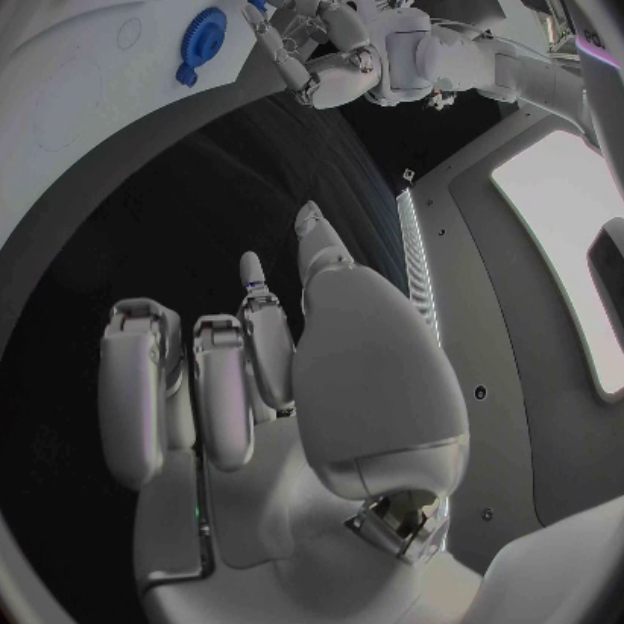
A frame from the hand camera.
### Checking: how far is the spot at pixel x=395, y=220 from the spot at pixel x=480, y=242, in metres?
Roughly 1.069 metres in a straight line.

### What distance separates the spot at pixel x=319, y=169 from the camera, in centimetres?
Looks like 127.8 centimetres.

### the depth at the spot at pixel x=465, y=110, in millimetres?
Approximately 1614 millimetres.

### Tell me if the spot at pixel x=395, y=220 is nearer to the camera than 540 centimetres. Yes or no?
yes

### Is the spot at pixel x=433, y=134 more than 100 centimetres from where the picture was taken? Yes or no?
yes

